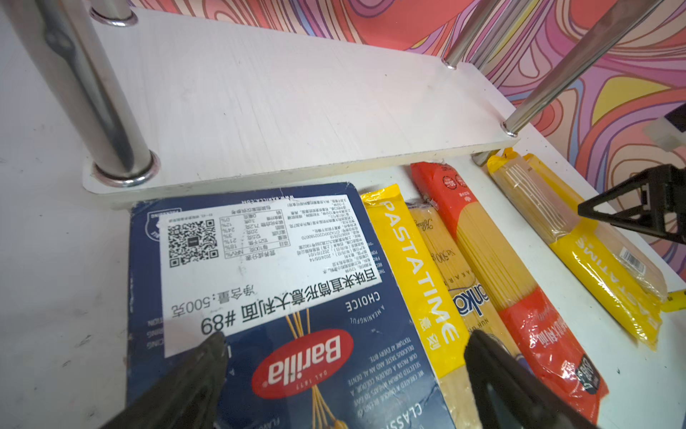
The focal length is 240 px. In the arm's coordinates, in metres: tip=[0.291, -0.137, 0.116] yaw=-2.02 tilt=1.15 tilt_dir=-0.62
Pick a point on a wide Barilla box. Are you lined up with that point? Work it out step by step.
Wide Barilla box: pixel (265, 267)
Going straight down, the gripper lands at: (321, 358)
Error right in the picture: about -0.036 m
Error up in the picture: about 0.039 m
Picture right, in the arm's axes = (cos(yaw), sin(yaw)) = (cos(-2.02), sin(-2.02)) = (-0.434, -0.901)
Picture up, in the arm's axes = (-sin(yaw), cos(yaw)) = (0.901, -0.434)
Move = error right * picture right + error up * picture up = -0.036 * (-0.434, -0.901) + 0.039 * (0.901, -0.434) = (0.051, 0.016) m
Goal = tip + move = (0.291, -0.137) + (0.051, 0.016) = (0.342, -0.121) m
Distance to move = sqrt(0.051^2 + 0.016^2) = 0.053 m
Lined up (within 0.02 m)? 0.053 >= 0.02, so no
